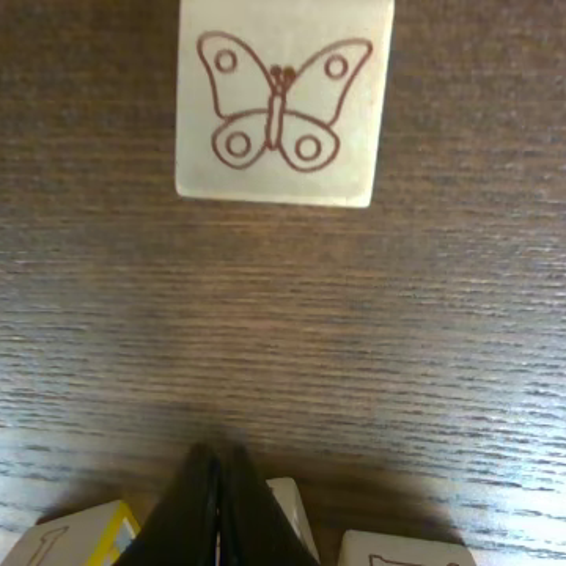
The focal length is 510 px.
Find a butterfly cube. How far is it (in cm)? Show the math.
Pixel: (280, 57)
Opposite edges: (177, 96), (381, 104)
Size in pixels = √((381 − 177)² + (104 − 96)²) = 204 px
Physical size ≈ 3.0 cm
Distance = focal length × physical size / size in pixels = 510 × 3.0 / 204 = 7.5 cm
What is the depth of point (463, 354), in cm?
11.0
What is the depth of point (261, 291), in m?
0.114
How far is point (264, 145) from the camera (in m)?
0.077
